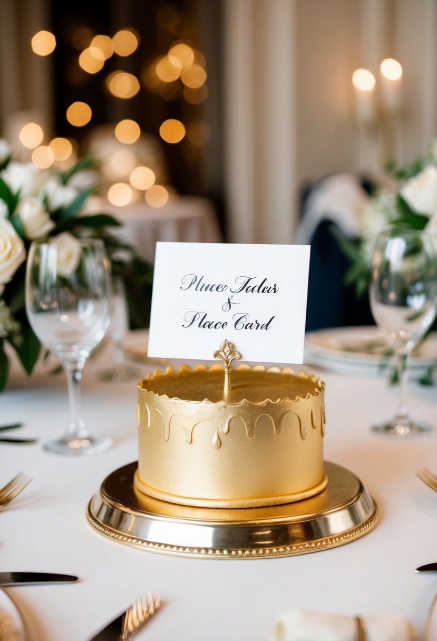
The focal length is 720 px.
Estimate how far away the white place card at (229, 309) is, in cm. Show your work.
Opposite edges: (151, 303), (307, 303)
Actual size ~ 14.8 cm
Size in the image = 307 - 151 = 156 px
Distance = focal length * actual size / size in the image = 720 * 14.8 / 156 = 68.3 cm
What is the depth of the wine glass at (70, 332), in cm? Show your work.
Opposite edges: (67, 235), (68, 456)
Actual size ~ 29.3 cm
Size in the image = sqrt((68 - 67)**2 + (456 - 235)**2) = 221 px
Distance = focal length * actual size / size in the image = 720 * 29.3 / 221 = 95.5 cm
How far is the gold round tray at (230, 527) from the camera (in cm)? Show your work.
Opposite edges: (86, 509), (377, 509)
Actual size ~ 25.0 cm
Size in the image = 377 - 86 = 291 px
Distance = focal length * actual size / size in the image = 720 * 25.0 / 291 = 61.9 cm
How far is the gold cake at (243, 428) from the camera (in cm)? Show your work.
Opposite edges: (138, 436), (324, 436)
Actual size ~ 16.4 cm
Size in the image = 324 - 138 = 186 px
Distance = focal length * actual size / size in the image = 720 * 16.4 / 186 = 63.5 cm
